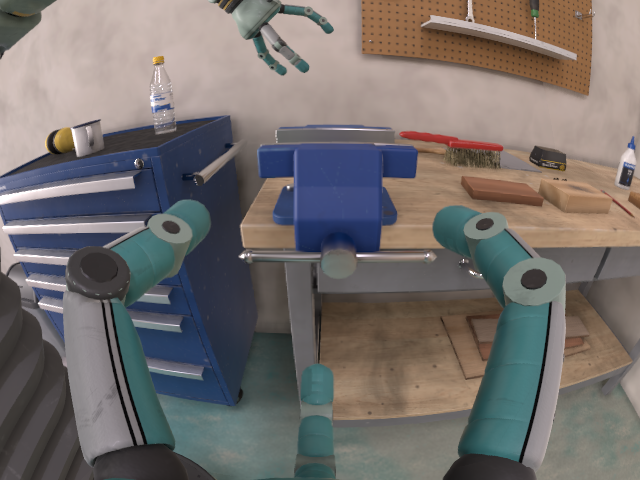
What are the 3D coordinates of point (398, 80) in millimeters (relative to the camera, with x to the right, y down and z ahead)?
(243, -494, 845)

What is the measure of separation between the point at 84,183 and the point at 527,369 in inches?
27.58

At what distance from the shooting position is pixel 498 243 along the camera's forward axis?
0.083 m

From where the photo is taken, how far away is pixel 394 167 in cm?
26.1

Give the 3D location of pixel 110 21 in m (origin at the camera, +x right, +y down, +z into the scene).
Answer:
(-0.746, -0.778, 0.716)

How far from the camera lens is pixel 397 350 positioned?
3.221 feet

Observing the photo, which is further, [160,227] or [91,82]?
[91,82]

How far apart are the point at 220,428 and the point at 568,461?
4.377 ft

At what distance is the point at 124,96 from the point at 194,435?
125.5cm

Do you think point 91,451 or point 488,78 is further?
point 488,78

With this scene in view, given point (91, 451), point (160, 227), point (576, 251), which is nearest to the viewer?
point (91, 451)

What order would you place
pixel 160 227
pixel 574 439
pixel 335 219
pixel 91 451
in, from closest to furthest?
pixel 91 451
pixel 160 227
pixel 335 219
pixel 574 439

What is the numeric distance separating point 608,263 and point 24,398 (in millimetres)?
981

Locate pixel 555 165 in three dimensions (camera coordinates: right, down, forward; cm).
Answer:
(70.4, -22.3, 71.2)

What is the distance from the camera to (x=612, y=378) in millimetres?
828

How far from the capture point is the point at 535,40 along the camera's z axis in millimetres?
629

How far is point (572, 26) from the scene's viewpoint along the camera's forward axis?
64.1cm

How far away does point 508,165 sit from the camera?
2.314 ft

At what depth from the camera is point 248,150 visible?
973mm

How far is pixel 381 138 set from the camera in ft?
1.145

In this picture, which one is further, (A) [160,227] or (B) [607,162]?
(B) [607,162]

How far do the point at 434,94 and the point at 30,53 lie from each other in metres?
1.653

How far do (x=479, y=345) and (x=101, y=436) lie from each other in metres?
1.133
